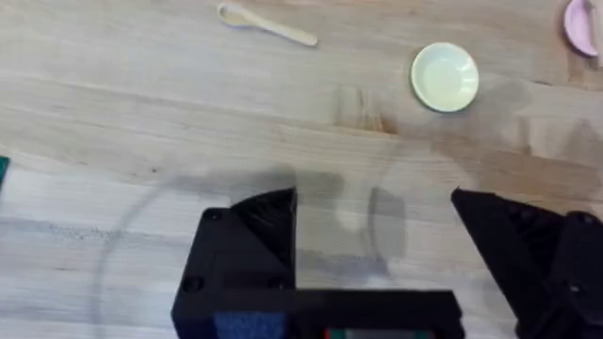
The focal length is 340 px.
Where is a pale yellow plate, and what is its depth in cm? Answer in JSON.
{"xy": [445, 74], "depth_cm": 39.2}
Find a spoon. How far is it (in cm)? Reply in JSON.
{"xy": [237, 17], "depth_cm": 36.9}
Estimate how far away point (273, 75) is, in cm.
37.0
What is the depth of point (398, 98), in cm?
38.7
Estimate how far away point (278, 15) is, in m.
0.377
